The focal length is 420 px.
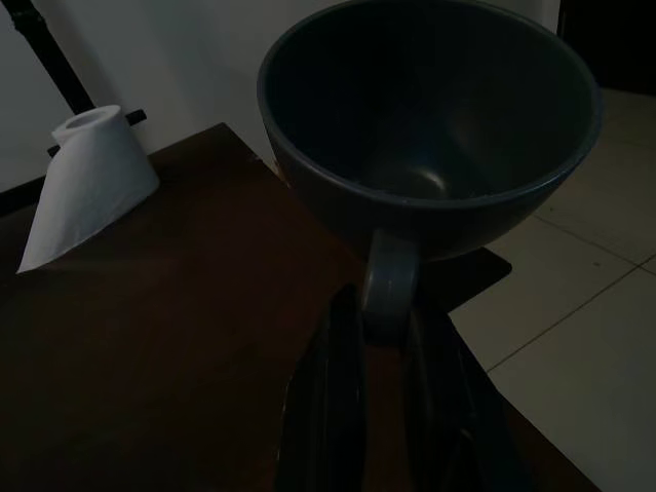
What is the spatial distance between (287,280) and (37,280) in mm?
259

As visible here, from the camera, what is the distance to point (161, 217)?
41.1 cm

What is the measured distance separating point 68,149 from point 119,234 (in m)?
0.090

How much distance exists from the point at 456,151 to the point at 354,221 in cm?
8.7

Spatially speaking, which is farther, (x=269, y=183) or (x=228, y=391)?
(x=269, y=183)

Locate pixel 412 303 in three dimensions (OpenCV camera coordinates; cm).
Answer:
(1.8, 1.2, 8.9)

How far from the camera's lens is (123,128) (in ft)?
1.413

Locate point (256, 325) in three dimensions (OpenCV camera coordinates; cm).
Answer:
(-4.4, 4.9, 25.8)

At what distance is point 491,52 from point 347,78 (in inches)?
1.93

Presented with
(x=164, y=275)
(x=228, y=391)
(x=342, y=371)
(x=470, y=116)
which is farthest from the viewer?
(x=164, y=275)

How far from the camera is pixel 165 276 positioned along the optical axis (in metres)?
0.328

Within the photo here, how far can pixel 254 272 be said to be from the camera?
300 mm

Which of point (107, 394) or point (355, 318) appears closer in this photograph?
point (355, 318)

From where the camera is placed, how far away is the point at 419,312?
8.6cm

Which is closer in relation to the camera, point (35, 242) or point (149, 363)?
point (149, 363)

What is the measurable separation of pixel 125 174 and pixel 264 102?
376 millimetres

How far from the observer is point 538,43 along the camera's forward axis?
4.79 inches

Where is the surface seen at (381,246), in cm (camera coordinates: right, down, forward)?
(1.2, 0.0, 9.2)

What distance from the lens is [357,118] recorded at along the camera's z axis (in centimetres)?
16.2

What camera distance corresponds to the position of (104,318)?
30.8 centimetres

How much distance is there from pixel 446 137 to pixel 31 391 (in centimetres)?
29.5

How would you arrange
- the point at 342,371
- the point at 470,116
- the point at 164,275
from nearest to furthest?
the point at 342,371, the point at 470,116, the point at 164,275

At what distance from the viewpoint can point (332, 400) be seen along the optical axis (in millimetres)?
67
